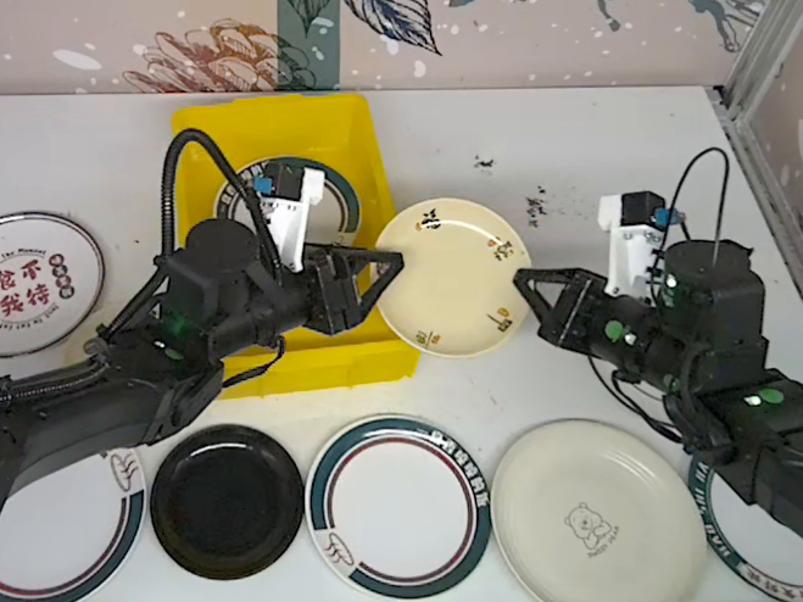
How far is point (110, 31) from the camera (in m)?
1.222
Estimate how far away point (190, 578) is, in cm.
82.1
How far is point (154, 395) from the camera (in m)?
0.631
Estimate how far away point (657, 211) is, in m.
0.751
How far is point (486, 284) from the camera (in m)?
0.841
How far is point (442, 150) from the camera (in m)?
1.194
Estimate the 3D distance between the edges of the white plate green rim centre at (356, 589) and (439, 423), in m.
0.181
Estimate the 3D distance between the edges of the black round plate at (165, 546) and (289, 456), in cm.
14.6
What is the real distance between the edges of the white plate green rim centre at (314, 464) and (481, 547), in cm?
17.6
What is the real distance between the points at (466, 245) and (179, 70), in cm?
56.4
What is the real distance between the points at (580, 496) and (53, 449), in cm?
56.6
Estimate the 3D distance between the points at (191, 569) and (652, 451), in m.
0.469
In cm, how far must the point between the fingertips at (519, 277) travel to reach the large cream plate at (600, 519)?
25.7
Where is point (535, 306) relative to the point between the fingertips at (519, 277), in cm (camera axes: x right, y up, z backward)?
0.4, -2.2, 3.7
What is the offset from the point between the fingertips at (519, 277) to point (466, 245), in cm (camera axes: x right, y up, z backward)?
-4.6, 2.8, -1.8
